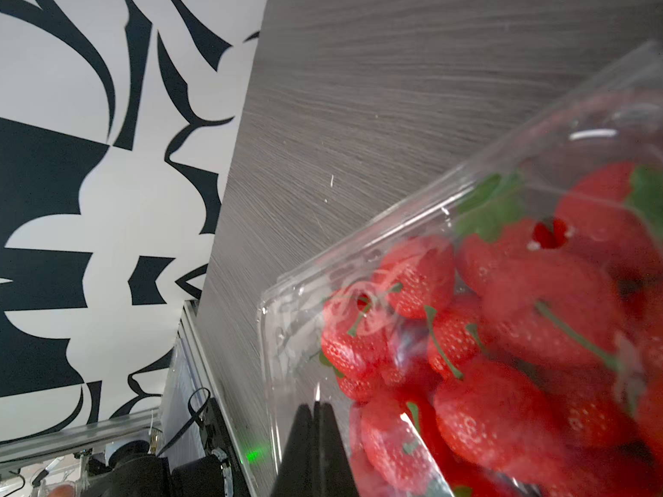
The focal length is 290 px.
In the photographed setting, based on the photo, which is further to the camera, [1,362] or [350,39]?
[1,362]

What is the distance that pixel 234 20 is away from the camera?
0.436 m

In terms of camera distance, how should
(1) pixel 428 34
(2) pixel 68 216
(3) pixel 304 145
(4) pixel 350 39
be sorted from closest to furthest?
(1) pixel 428 34, (4) pixel 350 39, (3) pixel 304 145, (2) pixel 68 216

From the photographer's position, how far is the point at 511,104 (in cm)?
16.1

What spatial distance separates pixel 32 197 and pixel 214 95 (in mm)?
289

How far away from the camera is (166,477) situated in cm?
32.3

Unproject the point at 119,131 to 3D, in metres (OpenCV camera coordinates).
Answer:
(-0.312, -0.160, 0.409)

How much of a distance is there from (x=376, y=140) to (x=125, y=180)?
414 mm

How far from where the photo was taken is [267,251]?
0.346 metres

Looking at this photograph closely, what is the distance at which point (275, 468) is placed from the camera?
0.300 m

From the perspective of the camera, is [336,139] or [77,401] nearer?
[336,139]

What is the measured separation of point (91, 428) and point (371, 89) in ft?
2.572

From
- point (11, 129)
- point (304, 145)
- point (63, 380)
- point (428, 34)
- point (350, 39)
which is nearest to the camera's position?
point (428, 34)

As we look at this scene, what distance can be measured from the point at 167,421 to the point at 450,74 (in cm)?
74.6

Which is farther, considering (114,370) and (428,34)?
(114,370)

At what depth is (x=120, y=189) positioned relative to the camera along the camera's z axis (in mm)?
437

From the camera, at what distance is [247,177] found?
15.74 inches

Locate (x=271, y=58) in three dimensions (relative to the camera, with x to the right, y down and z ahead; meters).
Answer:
(-0.078, -0.229, 0.371)

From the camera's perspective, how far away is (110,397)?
575 mm

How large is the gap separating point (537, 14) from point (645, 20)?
0.146ft

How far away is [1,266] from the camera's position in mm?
386

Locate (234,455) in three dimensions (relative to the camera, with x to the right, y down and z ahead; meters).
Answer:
(-0.126, 0.248, 0.362)

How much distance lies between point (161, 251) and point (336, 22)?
445 millimetres
